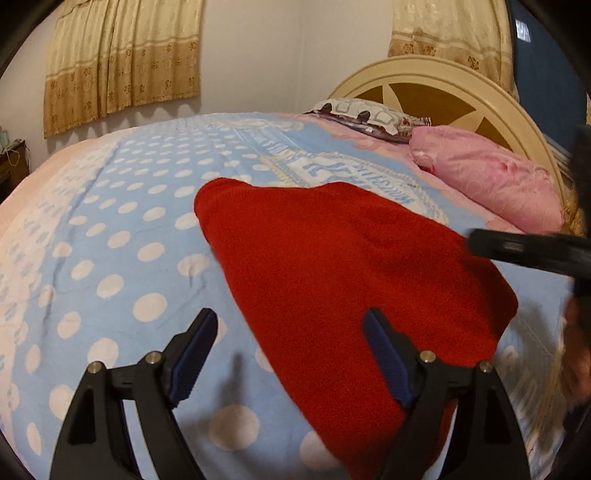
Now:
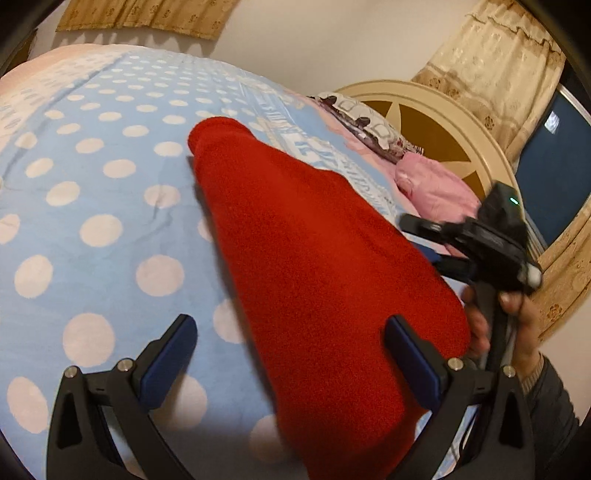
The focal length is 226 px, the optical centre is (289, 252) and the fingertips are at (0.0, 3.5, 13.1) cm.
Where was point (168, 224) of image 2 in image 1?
[204, 287]
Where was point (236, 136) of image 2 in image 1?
[228, 193]
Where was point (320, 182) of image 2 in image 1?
[318, 201]
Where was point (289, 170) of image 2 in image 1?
[284, 202]
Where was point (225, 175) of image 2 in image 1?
[225, 233]
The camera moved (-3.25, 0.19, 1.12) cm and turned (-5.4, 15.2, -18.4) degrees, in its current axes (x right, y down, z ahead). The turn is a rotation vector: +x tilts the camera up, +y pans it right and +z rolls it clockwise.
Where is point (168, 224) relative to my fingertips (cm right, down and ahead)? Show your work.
In image 1: (204, 287)
Lens distortion: too large to triangulate
Depth by eye ~ 13.8 cm
Right of the camera ~ -8.2 cm
Down from the camera ~ -1.9 cm
Offset = (right, down, depth) - fingertips = (-8.2, -1.9, 13.8) - (0.0, 3.5, 13.1) = (-8.2, -5.4, 0.7) cm
Between the fingers? no
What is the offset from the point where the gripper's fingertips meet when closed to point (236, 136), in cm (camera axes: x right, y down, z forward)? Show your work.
In image 1: (228, 193)
Lens distortion: too large to triangulate
Depth by eye ~ 16.6 cm
Right of the camera ~ -4.4 cm
Down from the camera ~ -9.6 cm
Offset = (right, down, depth) - fingertips = (-4.4, -9.6, 16.6) - (0.0, 3.5, 13.1) = (-4.4, -13.1, 3.5) cm
Between the fingers? no
